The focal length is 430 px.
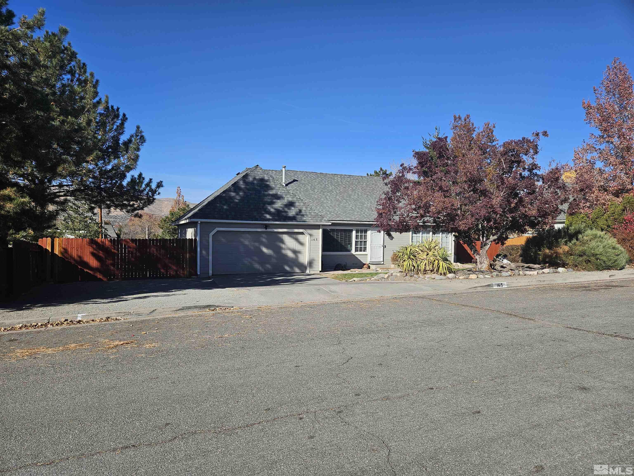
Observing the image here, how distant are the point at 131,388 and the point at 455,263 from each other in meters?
23.4

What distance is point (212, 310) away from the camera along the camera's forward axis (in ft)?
37.4

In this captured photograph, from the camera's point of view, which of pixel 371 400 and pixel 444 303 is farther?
pixel 444 303

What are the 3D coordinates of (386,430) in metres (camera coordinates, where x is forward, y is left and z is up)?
(4.11, -0.66, -1.83)

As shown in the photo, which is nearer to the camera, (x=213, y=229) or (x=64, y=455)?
(x=64, y=455)

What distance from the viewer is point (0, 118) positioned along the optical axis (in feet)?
32.3

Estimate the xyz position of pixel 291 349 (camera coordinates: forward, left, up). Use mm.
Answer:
(7051, 420, -1817)

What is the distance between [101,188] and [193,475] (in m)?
19.1

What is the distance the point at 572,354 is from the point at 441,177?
11445 mm

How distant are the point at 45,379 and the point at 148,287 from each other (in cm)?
1013

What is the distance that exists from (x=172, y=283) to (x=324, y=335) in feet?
34.6

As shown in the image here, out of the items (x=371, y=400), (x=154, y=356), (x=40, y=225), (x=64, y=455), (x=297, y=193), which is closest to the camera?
(x=64, y=455)

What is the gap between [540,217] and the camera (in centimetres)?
1658

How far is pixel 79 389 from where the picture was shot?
5.32m

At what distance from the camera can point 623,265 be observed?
65.0ft

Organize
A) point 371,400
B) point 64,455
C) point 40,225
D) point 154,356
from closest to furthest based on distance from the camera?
1. point 64,455
2. point 371,400
3. point 154,356
4. point 40,225

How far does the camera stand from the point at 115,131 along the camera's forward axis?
2134 cm

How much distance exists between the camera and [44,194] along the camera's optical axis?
12852 mm

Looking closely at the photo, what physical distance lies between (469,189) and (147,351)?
13.2m

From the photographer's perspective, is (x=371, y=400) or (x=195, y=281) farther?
(x=195, y=281)

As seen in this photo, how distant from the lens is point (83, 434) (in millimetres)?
4109

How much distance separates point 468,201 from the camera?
1638 centimetres

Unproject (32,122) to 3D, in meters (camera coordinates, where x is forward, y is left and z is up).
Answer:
(10.13, 6.67, 2.72)
